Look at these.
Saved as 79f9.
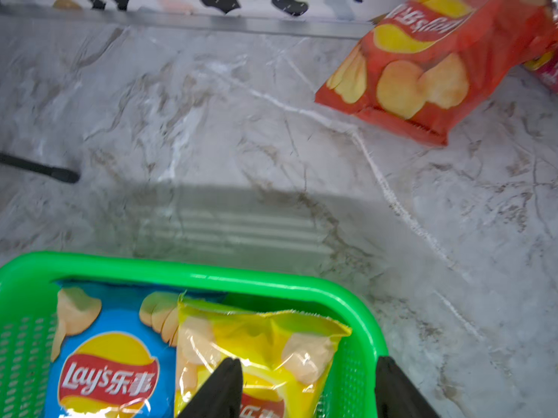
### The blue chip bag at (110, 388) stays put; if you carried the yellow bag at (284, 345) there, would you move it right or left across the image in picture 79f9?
left

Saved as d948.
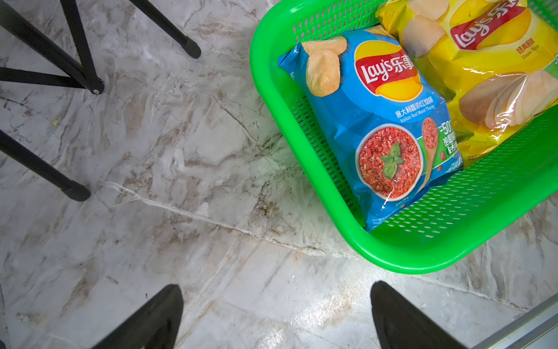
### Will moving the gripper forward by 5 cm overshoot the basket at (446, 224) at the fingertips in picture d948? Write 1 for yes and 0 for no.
0

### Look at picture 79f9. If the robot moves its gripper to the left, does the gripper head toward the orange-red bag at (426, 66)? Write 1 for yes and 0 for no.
0

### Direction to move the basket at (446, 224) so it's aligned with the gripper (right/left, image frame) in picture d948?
left

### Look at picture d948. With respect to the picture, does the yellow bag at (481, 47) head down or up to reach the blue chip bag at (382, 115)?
down

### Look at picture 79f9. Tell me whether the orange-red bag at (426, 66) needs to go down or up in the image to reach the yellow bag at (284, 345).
down

